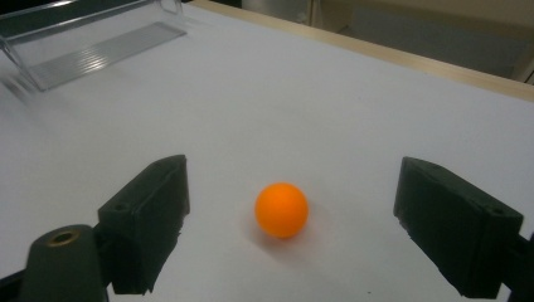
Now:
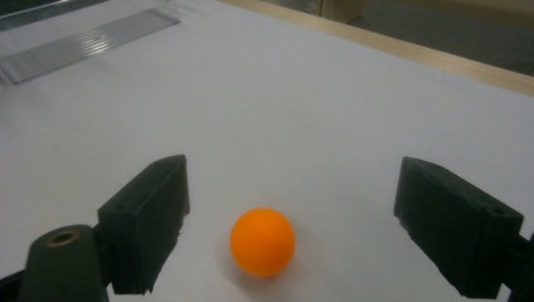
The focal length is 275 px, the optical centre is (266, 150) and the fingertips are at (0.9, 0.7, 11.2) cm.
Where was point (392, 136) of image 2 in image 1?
[387, 134]
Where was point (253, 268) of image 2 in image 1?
[274, 229]
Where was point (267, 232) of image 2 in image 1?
[286, 201]
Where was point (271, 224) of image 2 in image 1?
[289, 196]
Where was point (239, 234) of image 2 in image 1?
[263, 203]
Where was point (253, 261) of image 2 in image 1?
[274, 223]
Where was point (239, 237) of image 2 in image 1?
[263, 204]
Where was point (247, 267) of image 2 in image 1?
[268, 228]
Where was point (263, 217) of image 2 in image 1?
[281, 190]
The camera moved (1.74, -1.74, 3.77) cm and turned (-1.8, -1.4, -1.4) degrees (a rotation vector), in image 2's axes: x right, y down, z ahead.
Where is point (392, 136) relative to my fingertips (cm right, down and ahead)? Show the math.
In image 1: (387, 134)
Lens distortion: small
Without the rotation = (387, 134) rotated by (1.8, 1.4, 1.4) degrees = (396, 128)
Shift in y = 128 - 136 = -8 px, too small to triangulate
Depth by eye ≈ 26.2 cm
Right of the camera = (x - centre x) * depth / focal length = (392 - 266) * 26.2 / 275 = 12.0 cm
Down from the camera = (y - centre y) * depth / focal length = (136 - 150) * 26.2 / 275 = -1.3 cm
From the fingertips = (right, down, depth) - fingertips = (12.0, -1.3, 26.2) - (0.9, 0.7, 11.2) = (11.1, -2.0, 15.0) cm
Between the fingers? no
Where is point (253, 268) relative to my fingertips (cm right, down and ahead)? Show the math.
In image 1: (274, 229)
Lens distortion: small
Without the rotation = (274, 229) rotated by (1.8, 1.4, 1.4) degrees = (279, 220)
Shift in y = 220 - 268 = -48 px
Pixels from centre = 220 - 150 = 70 px
Depth = (focal length * move down - pixels from centre * move ahead) / shift = (275 * (-1.74) - 70 * 3.77) / (-48) = (-478.5 - 263.9) / (-48) = -742.4 / (-48) = 15.5 cm
Right of the camera = (x - centre x) * depth / focal length = (253 - 266) * 15.5 / 275 = -0.7 cm
Down from the camera = (y - centre y) * depth / focal length = (268 - 150) * 15.5 / 275 = 6.7 cm
From the fingertips = (right, down, depth) - fingertips = (-0.7, 6.7, 15.5) - (0.9, 0.7, 11.2) = (-1.6, 6.0, 4.3) cm
Between the fingers? no
